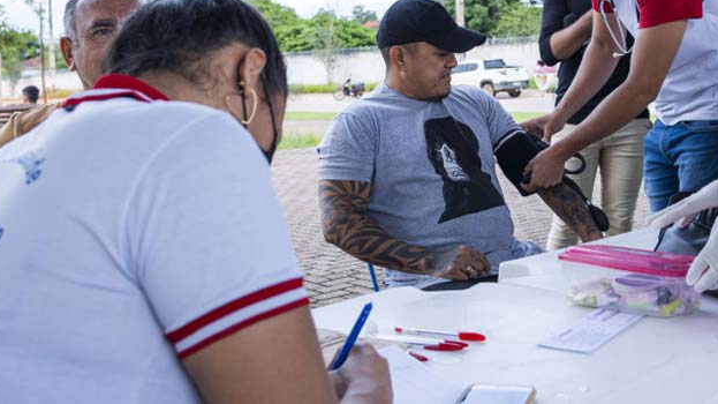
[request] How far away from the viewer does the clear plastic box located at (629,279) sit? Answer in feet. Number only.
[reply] 7.1
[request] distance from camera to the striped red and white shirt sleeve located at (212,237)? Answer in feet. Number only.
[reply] 4.8
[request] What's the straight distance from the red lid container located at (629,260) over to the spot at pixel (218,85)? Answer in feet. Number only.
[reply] 3.0
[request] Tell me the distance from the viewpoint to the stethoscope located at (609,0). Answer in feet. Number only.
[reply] 10.8
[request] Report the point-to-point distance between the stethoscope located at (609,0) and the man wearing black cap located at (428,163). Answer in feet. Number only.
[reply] 2.1
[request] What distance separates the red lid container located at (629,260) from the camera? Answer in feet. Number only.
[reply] 7.6
